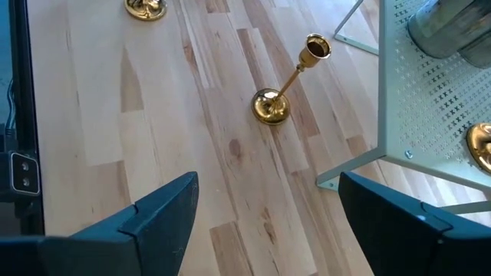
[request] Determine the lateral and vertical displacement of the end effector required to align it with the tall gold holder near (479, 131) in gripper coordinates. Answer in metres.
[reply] right: 0.269 m, down: 0.042 m
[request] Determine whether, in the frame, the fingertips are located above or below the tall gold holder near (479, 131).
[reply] below
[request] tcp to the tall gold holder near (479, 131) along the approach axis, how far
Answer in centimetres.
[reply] around 18.9 cm
